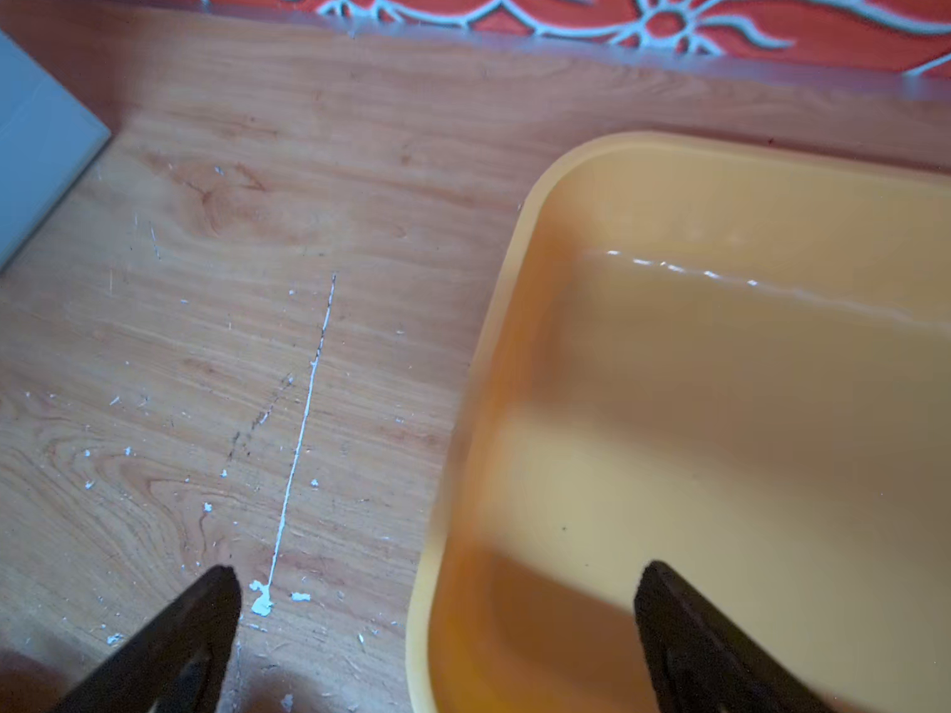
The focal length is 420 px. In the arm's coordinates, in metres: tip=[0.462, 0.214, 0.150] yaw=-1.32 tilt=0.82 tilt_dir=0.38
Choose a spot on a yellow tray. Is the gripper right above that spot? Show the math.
Yellow tray: pixel (759, 401)
Going straight down, the gripper lands at: (476, 548)
Offset right in the picture ~ 0.146 m
Offset up in the picture ~ 0.066 m
Picture right, in the arm's axes = (cos(yaw), sin(yaw)) = (cos(-1.32), sin(-1.32)) = (0.248, -0.969)
Picture up, in the arm's axes = (-sin(yaw), cos(yaw)) = (0.969, 0.248)
Move = offset right * picture right + offset up * picture up = 0.146 * (0.248, -0.969) + 0.066 * (0.969, 0.248) = (0.100, -0.125) m
Target = tip + move = (0.462, 0.214) + (0.100, -0.125) = (0.562, 0.089) m
Distance to move = sqrt(0.100**2 + (-0.125)**2) = 0.160 m
Lined up (within 0.02 m)? 0.160 >= 0.02, so no
